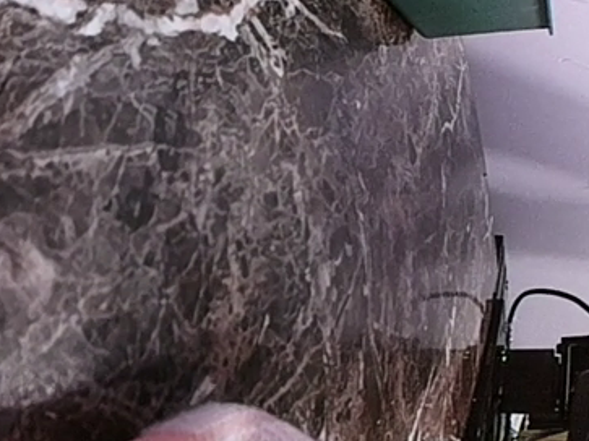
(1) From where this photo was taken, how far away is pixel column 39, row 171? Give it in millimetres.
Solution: 83 mm
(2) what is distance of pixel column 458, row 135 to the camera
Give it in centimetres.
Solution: 42.7 cm
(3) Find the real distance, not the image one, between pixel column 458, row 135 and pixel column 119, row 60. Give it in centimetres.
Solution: 36.7 cm
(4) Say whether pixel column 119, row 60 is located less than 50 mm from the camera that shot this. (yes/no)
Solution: No
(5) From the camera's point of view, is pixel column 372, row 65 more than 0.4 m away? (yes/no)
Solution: No
